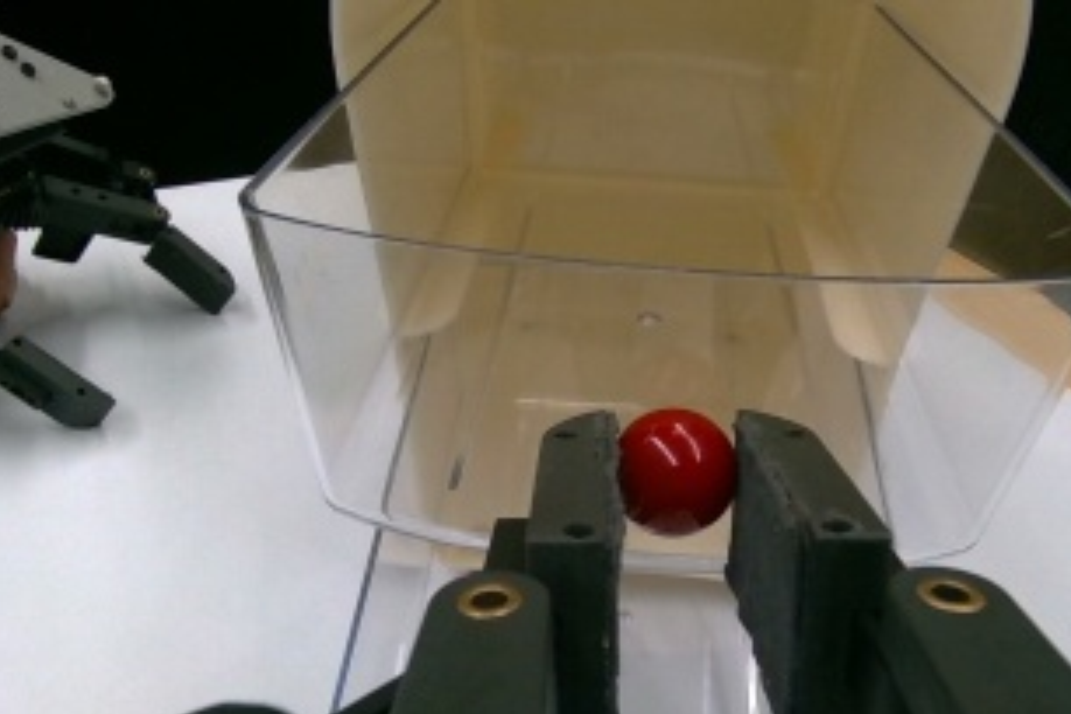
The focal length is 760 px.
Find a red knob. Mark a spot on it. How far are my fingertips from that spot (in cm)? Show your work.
Where the fingertips would meet: pixel (667, 463), depth: about 11.2 cm
Red knob: pixel (673, 470), depth: about 10.1 cm
Ahead = object depth - fingertip depth = 10.1 - 11.2 = -1.1 cm
Right of the fingertips: about 0.0 cm
Down from the fingertips: about 0.0 cm
Distance = sqrt(ahead^2 + right^2 + down^2) = sqrt((-1.1)^2 + 0.0^2 + 0.0^2) = 1.1 cm
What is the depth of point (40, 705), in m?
0.215
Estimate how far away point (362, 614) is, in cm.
24.5
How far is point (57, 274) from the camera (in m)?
0.390
